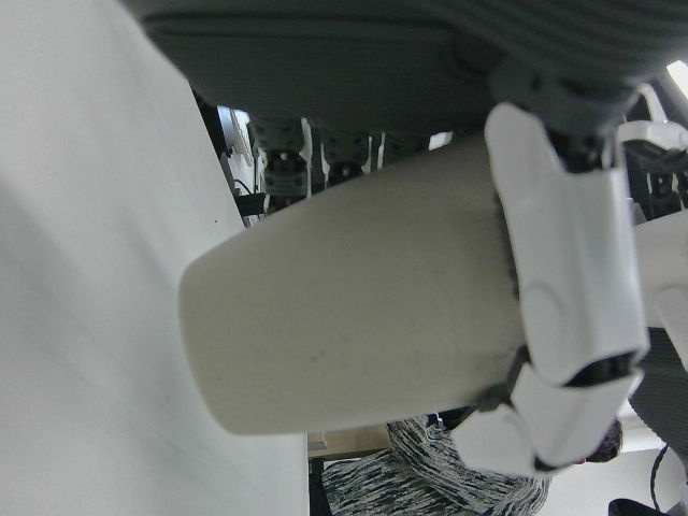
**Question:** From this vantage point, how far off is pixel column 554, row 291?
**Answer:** 0.076 m.

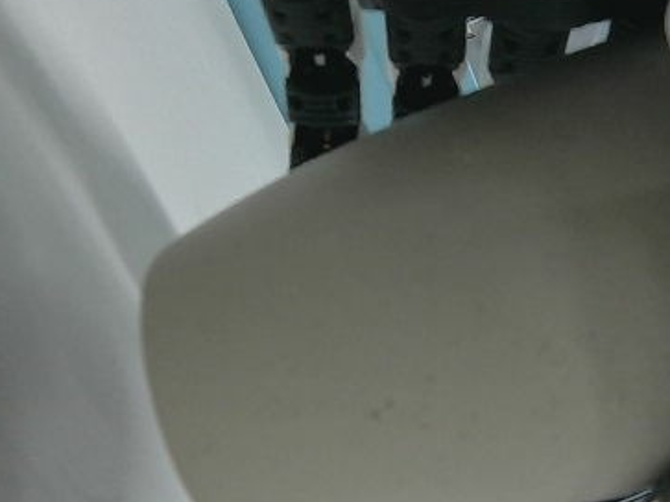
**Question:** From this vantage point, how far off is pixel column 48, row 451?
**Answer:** 0.155 m.

